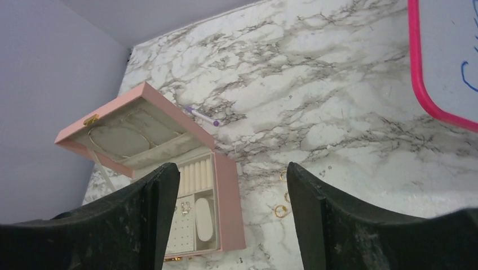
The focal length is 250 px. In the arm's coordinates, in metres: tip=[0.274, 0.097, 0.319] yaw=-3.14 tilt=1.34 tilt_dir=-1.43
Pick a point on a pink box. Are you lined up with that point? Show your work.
Pink box: at (138, 134)
Where the gripper would land if it went straight down: (333, 216)
Gap right in the picture ≈ -0.283 m
Gap up in the picture ≈ 0.142 m
Picture right, in the arm's axes = (cos(yaw), sin(yaw)) = (cos(-3.14), sin(-3.14)) = (-1.000, -0.002)
Picture up, in the arm's axes = (-sin(yaw), cos(yaw)) = (0.002, -1.000)
Move = gap right * picture right + gap up * picture up = -0.283 * (-1.000, -0.002) + 0.142 * (0.002, -1.000) = (0.283, -0.141) m
New position = tip + move = (0.274, 0.097) + (0.283, -0.141) = (0.557, -0.044) m
Length of the move = sqrt(0.283^2 + (-0.141)^2) = 0.316 m
Lined up (within 0.02 m)? 0.316 >= 0.02, so no
